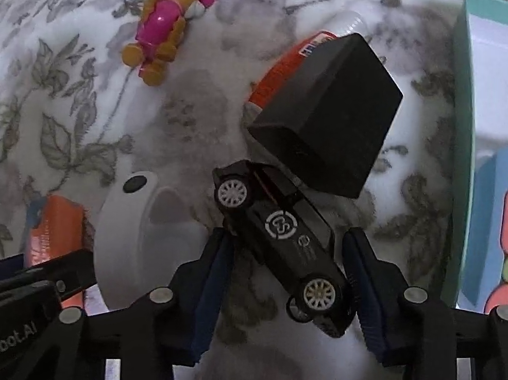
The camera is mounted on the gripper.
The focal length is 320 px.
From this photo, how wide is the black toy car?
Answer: 2.5 centimeters
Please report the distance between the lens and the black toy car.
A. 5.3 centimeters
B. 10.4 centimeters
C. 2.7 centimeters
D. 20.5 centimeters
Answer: B.
